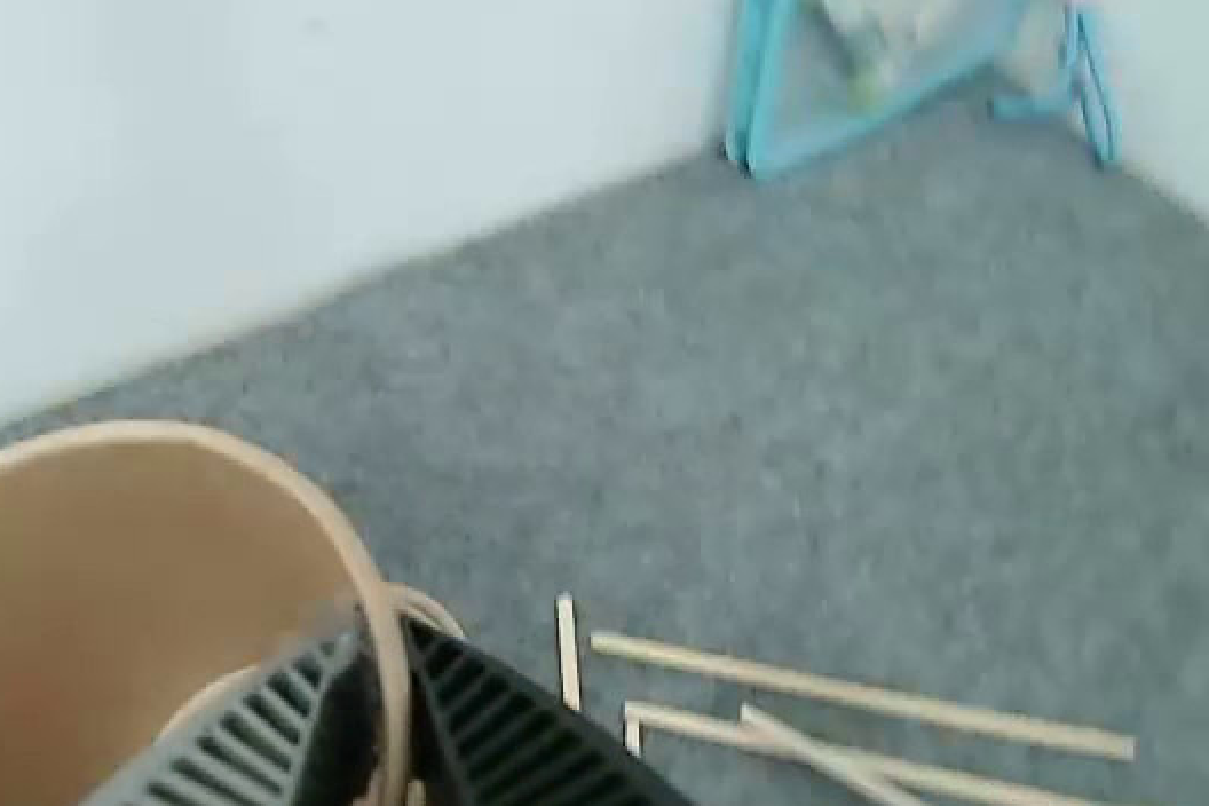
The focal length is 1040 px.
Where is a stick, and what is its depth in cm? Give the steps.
Position in the image: (972, 717)
Edges: (590, 642), (1134, 750)
Size in the image = √((1134 - 590)² + (750 - 642)²) = 555 px
Real size ≈ 18.0 cm
Depth = focal length · real size / size in the image = 1040 · 18.0 / 555 = 33.7 cm
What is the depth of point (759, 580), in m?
0.339
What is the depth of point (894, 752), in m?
0.324
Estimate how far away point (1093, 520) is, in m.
0.365
